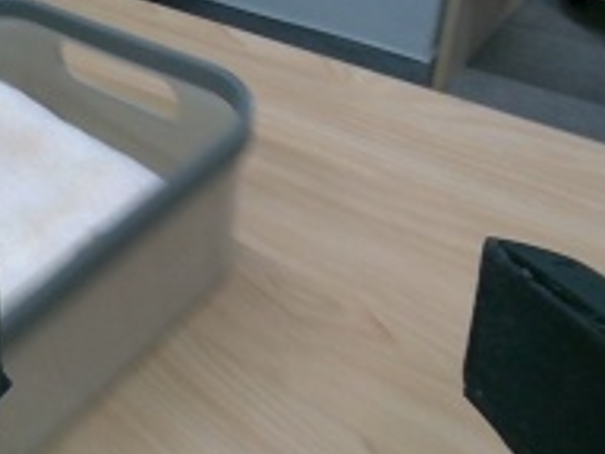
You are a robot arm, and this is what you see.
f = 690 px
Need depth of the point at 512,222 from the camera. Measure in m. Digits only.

0.358

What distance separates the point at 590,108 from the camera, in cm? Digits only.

151.0

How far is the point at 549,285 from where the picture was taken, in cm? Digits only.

8.8

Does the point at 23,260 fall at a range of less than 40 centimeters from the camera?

yes

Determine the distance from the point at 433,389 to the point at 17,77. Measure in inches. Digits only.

10.2

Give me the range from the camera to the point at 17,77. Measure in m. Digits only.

0.351

